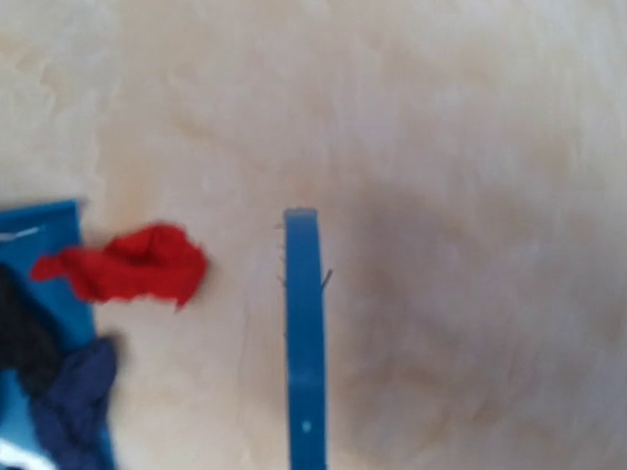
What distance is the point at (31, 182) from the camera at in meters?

around 0.215 metres

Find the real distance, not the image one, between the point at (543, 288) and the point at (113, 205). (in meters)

around 0.203 metres

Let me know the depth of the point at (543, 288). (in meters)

around 0.265 metres

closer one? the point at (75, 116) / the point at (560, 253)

the point at (75, 116)

